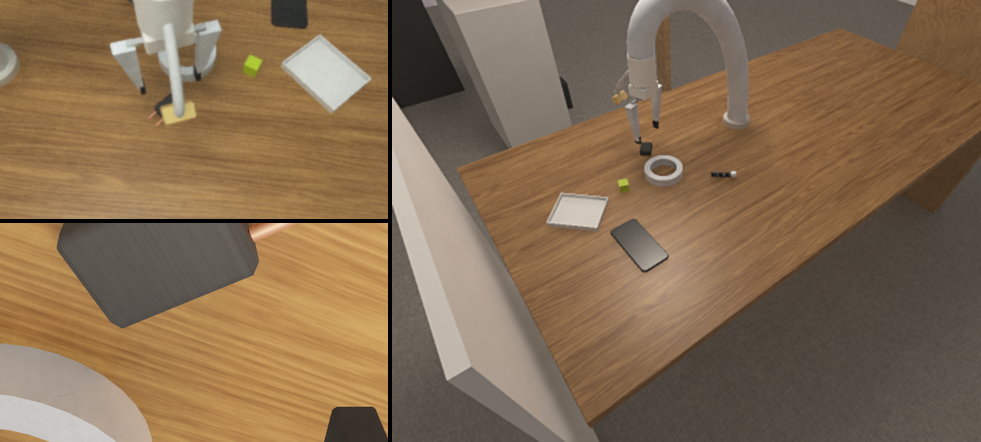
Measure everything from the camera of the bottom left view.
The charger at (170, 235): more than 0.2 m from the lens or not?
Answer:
no
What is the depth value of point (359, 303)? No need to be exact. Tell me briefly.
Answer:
The camera is 0.18 m from point (359, 303).
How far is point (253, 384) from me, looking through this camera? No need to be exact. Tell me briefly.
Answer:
Close to 0.20 m.
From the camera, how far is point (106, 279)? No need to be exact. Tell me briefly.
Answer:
About 0.14 m.
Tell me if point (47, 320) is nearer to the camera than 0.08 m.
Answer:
no
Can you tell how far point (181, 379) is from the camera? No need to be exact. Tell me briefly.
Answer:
Approximately 0.20 m.
